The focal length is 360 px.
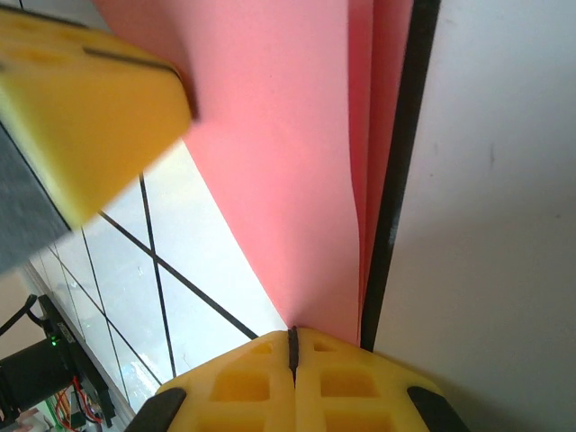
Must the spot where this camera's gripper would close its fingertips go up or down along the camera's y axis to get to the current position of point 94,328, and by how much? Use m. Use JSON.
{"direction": "down", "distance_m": 0.059}

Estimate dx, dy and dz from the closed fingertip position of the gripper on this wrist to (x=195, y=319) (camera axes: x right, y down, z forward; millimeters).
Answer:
(-38, 4, 46)

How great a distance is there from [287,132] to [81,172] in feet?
0.141

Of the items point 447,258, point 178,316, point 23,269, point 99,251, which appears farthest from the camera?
point 23,269

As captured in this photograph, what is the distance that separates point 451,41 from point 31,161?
0.076 meters

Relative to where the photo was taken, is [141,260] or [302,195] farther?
[141,260]

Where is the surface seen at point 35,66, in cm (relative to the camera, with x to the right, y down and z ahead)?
(-4.8, -2.9, 6.7)

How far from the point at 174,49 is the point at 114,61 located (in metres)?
0.016

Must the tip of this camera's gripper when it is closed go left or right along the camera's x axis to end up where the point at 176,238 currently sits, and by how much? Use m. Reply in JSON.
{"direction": "left", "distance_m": 0.042}

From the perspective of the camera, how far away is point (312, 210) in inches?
2.95

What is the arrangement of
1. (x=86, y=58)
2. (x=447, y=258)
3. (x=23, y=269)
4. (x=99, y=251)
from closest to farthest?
(x=447, y=258)
(x=86, y=58)
(x=99, y=251)
(x=23, y=269)

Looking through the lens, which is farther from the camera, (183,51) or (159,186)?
(159,186)

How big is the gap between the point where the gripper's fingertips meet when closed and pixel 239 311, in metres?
0.027

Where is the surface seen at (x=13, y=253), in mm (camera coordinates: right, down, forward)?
(-60, 7, 77)

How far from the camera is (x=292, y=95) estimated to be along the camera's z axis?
6.9cm

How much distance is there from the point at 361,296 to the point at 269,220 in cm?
2.8

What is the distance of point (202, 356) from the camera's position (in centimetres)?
14.7

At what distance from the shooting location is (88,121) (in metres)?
0.071

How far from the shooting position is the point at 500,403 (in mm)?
59

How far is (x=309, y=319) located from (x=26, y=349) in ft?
1.456

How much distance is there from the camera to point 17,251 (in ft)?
0.253

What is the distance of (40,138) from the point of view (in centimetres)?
6.5

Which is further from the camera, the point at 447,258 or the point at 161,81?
the point at 161,81

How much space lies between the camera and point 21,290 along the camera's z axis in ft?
2.108

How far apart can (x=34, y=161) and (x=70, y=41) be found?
0.037 meters

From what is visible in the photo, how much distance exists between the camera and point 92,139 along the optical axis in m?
0.072

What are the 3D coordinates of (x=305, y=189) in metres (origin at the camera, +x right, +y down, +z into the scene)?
(0.004, -0.006, 0.075)
